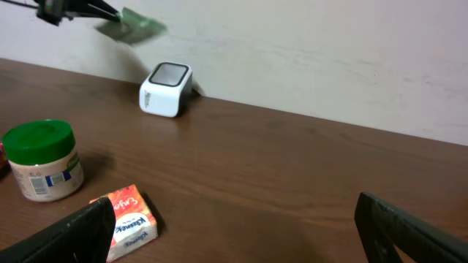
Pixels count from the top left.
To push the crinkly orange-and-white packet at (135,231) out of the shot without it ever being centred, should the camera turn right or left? Right
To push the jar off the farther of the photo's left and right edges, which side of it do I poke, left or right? Left
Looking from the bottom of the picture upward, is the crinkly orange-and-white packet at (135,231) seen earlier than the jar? Yes
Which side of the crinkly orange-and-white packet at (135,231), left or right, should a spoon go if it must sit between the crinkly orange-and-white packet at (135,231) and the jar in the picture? Left
